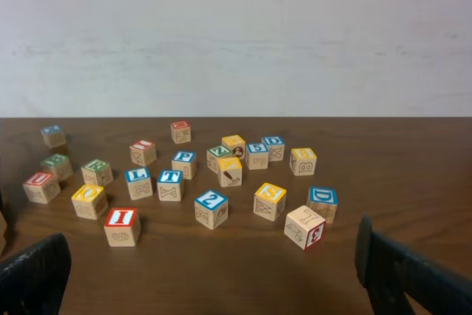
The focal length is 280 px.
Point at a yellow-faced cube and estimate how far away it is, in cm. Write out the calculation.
Position in the image: (89, 201)
Endpoints: (90, 185), (90, 218)
Apparent size = 218 - 185 = 33 px
Physical size ≈ 4.1 cm
Depth = focal length * physical size / apparent size = 280 * 4.1 / 33 = 34.8 cm
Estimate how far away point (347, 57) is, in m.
0.554
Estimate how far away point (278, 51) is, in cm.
55.3
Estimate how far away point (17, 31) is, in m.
0.554
